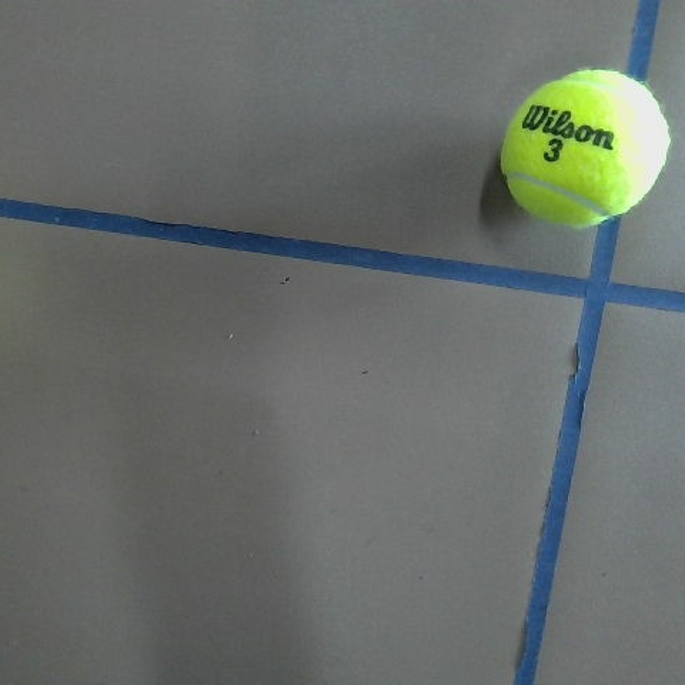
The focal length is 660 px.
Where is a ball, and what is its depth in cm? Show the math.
Pixel: (585, 143)
Edge pixels: (556, 81), (613, 215)
Size in pixels = √((613 − 556)² + (215 − 81)²) = 146 px
Physical size ≈ 6.4 cm
Depth = focal length × physical size / size in pixels = 660 × 6.4 / 146 = 28.9 cm
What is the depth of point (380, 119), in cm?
34.5
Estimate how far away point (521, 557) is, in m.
0.351
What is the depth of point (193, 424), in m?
0.363
